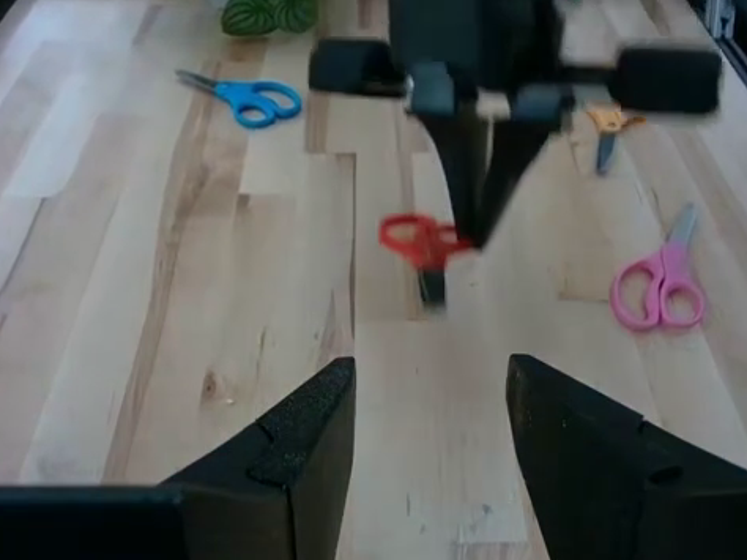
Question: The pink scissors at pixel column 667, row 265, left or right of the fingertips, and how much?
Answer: Close to 179 millimetres to the right.

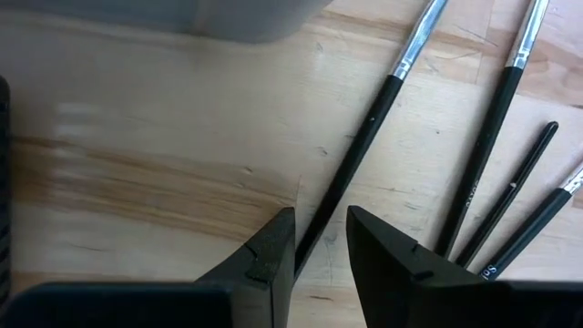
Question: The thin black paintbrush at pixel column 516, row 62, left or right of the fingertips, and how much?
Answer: Close to 77 millimetres to the right.

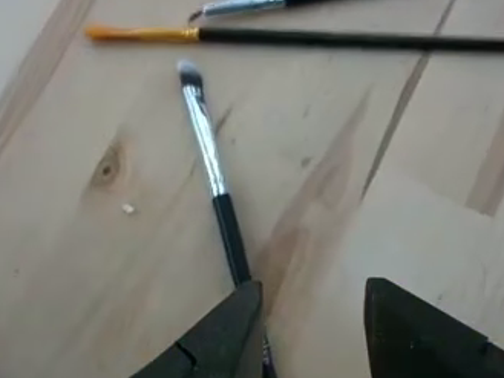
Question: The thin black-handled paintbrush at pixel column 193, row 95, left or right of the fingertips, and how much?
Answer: Close to 36 millimetres to the left.

